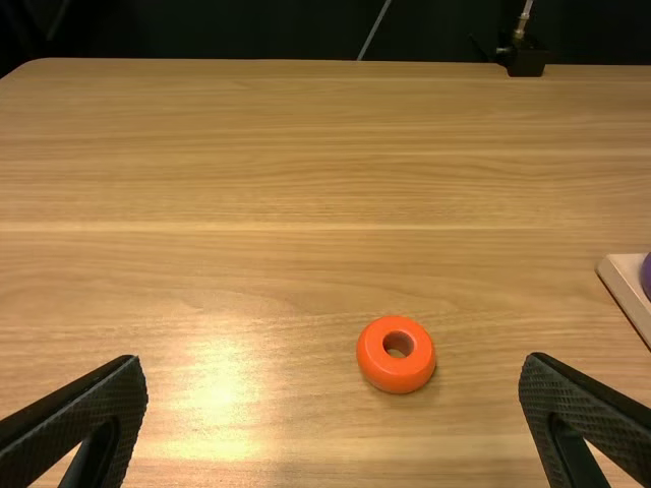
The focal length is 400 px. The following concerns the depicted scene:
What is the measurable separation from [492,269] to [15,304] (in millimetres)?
319

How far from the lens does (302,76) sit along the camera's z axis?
1.700 ft

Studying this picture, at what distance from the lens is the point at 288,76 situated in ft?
1.70

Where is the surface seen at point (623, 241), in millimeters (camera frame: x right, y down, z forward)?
(228, 0, 305)

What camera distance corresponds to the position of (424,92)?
494 millimetres

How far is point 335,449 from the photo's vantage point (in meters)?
0.19

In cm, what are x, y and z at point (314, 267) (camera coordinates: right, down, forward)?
(-1.0, 1.8, 28.0)

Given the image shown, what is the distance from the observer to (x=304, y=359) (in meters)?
0.23

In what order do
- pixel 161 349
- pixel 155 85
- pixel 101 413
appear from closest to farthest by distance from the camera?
1. pixel 101 413
2. pixel 161 349
3. pixel 155 85

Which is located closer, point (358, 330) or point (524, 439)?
point (524, 439)

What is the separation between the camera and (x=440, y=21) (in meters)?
0.56

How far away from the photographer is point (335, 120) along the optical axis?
435 millimetres

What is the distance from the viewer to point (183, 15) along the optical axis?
55.4 centimetres

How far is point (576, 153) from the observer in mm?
397

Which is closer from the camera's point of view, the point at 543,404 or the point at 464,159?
the point at 543,404

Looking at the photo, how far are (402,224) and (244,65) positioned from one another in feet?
1.21

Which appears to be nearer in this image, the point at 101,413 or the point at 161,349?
the point at 101,413

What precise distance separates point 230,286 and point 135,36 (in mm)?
498

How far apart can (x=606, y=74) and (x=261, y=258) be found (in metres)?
0.56

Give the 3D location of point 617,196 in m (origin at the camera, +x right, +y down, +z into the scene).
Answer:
(0.254, -0.040, 0.346)

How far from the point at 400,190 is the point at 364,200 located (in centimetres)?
3.5

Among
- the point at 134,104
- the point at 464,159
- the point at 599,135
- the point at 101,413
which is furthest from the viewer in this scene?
the point at 134,104

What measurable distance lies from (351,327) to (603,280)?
0.591 feet
